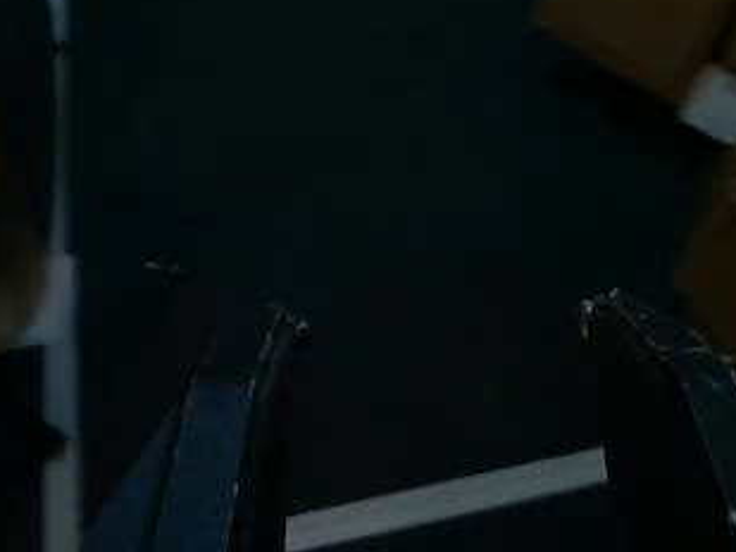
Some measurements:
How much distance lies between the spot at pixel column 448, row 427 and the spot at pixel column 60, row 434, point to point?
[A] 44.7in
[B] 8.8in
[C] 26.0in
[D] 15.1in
[D] 15.1in
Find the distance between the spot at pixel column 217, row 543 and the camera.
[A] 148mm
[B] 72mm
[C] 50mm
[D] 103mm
[B] 72mm
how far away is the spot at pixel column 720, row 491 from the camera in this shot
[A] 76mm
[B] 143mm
[A] 76mm
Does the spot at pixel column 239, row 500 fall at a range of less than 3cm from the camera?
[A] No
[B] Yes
[A] No
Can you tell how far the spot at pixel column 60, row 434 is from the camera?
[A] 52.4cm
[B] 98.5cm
[B] 98.5cm
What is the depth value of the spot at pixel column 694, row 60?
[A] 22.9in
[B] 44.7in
[B] 44.7in
